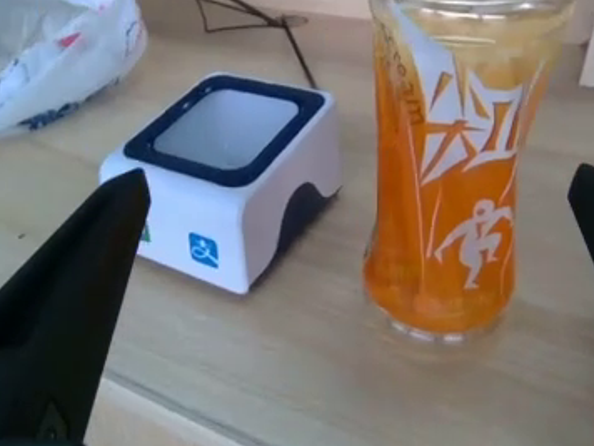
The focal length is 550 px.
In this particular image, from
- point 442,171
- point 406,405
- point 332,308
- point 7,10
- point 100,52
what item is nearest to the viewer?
point 442,171

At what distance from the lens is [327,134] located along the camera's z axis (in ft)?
1.01

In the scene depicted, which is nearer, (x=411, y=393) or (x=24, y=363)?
(x=24, y=363)

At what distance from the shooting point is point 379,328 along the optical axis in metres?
0.26

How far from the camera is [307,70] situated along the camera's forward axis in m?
0.50

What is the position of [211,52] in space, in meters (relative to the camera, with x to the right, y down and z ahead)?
(-0.088, -0.175, 0.563)

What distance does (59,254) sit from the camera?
3.63 inches

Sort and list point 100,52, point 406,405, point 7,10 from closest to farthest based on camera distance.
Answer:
1. point 406,405
2. point 100,52
3. point 7,10

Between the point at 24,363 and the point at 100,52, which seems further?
the point at 100,52

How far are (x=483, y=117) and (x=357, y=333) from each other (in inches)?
5.27

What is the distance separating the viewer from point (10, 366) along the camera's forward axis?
0.241 feet

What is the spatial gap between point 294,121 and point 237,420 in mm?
152

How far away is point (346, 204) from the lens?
0.34 metres

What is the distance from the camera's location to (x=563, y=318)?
0.845 ft

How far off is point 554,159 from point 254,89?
0.669 feet

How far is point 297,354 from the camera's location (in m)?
0.26

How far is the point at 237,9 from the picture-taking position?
2.174ft

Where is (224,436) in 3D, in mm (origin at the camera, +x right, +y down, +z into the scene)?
(-30, 88, 229)

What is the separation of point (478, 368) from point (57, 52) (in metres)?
0.39

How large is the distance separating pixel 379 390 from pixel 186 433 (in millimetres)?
85

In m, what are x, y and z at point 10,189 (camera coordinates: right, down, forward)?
(-0.198, -0.023, 0.387)

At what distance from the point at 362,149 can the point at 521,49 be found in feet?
0.78
